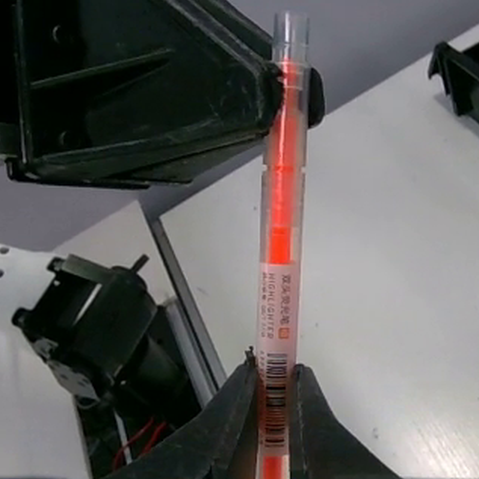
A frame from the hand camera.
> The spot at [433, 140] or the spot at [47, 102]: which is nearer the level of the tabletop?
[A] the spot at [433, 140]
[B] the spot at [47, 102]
A
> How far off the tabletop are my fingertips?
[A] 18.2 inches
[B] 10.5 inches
B
